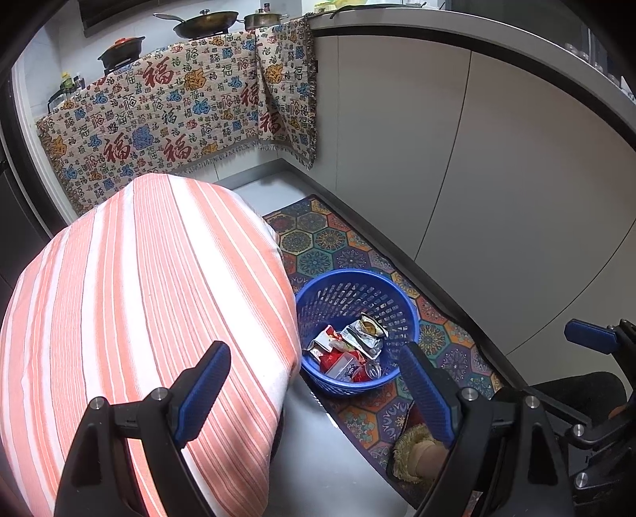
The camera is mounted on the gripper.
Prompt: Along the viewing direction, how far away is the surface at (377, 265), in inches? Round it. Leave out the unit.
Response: 35

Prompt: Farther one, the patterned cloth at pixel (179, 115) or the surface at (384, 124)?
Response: patterned cloth at pixel (179, 115)

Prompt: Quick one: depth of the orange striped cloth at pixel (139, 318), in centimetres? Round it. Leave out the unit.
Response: 22

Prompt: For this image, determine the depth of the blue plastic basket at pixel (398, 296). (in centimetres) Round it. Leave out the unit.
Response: 54

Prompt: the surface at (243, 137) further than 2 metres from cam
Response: No.

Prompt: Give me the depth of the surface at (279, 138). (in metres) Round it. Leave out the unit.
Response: 1.04

